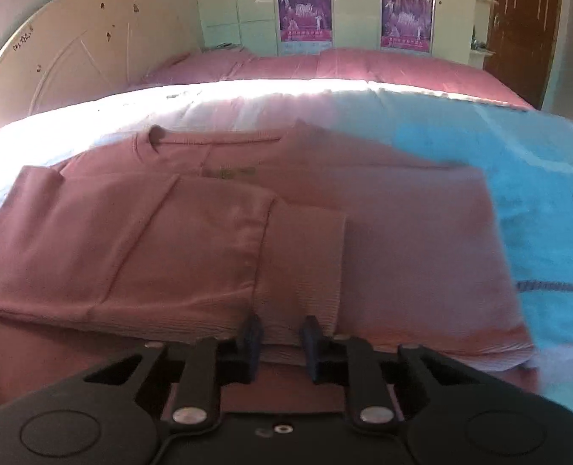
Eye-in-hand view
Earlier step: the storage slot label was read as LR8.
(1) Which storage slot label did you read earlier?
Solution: LR8
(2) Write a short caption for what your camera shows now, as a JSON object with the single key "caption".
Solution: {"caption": "A folded garment laid out on a bed, seen past a black gripper"}
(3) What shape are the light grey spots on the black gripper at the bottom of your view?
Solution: They are round.
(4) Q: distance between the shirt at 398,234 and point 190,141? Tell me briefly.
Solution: Estimated: 23.7 centimeters.
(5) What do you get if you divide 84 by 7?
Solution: Dividing 84 by 7 gives 12.
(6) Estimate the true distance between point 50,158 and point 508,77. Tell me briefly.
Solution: Close to 330.9 centimeters.
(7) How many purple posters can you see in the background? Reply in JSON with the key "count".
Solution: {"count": 2}
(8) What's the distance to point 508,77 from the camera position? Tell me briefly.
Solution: About 218.1 centimeters from the camera.
